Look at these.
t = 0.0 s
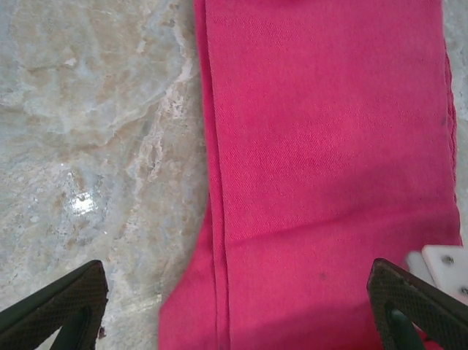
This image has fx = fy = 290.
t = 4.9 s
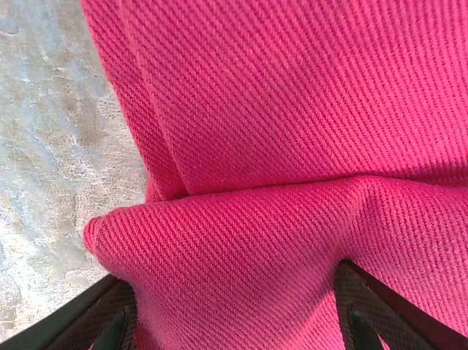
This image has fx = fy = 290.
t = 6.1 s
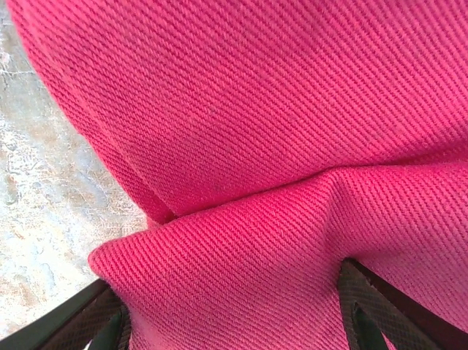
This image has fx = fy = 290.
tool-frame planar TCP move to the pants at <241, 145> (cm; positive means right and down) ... 0, -4
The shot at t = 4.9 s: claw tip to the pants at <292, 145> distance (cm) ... 5
